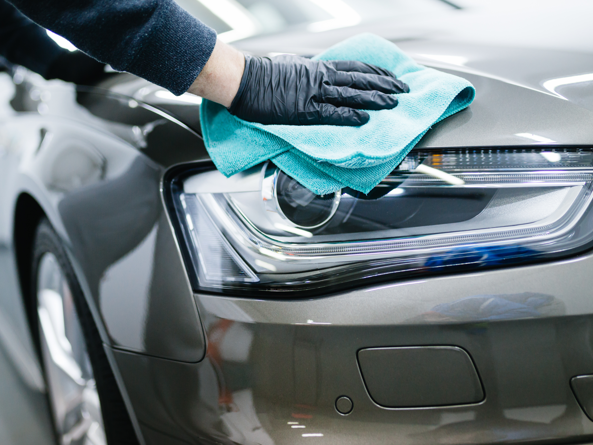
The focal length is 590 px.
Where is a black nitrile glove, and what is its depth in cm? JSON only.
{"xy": [312, 91], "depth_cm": 70.8}
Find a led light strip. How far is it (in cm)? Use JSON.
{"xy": [388, 246], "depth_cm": 62.3}
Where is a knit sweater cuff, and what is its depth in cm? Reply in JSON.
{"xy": [173, 49], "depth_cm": 65.9}
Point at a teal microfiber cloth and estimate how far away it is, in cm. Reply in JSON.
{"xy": [341, 143], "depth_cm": 63.9}
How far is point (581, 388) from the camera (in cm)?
58.3
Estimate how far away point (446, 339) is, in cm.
58.8
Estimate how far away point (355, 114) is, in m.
0.683
